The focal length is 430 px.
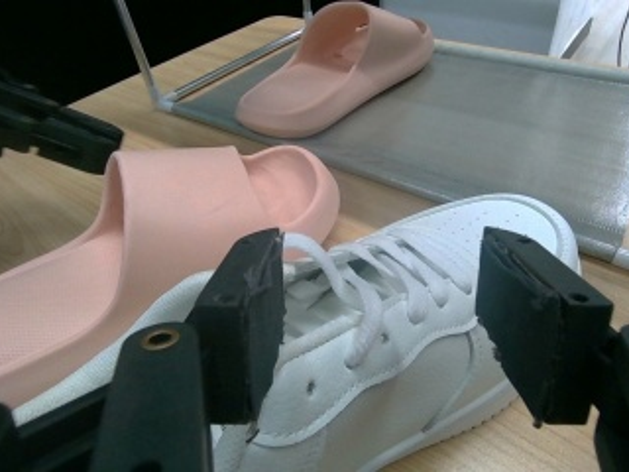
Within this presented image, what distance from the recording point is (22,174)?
41.1cm

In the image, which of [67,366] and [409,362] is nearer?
[409,362]

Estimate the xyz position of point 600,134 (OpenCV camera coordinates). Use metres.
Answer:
(0.237, -0.084, 0.335)

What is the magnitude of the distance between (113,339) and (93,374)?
10.6cm

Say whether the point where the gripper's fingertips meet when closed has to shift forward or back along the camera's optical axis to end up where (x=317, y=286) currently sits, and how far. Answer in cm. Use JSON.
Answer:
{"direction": "forward", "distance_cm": 6.7}

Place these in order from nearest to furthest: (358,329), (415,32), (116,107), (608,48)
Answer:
1. (358,329)
2. (415,32)
3. (116,107)
4. (608,48)

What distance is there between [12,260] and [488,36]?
1733 mm

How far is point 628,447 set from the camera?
59mm

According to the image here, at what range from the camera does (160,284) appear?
0.740ft

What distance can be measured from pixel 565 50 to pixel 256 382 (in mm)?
2089

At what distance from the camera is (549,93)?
39.3 centimetres

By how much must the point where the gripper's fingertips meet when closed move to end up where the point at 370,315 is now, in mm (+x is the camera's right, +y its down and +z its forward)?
(0, 17, 15)

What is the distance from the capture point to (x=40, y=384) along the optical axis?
0.23 metres

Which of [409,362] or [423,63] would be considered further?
[423,63]

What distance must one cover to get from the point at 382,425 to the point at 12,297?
22.1 cm

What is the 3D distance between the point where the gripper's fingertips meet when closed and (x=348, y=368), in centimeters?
3.3

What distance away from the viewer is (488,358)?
0.527ft

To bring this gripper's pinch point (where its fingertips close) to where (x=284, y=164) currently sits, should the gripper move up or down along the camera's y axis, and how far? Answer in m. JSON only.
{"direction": "up", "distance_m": 0.058}

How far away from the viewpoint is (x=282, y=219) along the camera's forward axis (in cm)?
28.8

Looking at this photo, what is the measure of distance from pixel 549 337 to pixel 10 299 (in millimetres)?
275

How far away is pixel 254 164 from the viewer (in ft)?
1.03

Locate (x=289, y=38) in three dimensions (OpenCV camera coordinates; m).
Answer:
(-0.032, -0.267, 0.578)

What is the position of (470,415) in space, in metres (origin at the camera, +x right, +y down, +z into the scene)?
(0.065, 0.075, 0.173)

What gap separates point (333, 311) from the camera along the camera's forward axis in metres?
0.16

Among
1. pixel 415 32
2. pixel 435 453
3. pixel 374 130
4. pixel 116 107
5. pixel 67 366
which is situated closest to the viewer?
pixel 435 453

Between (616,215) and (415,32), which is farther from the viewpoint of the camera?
(415,32)

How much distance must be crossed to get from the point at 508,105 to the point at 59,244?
0.40 metres
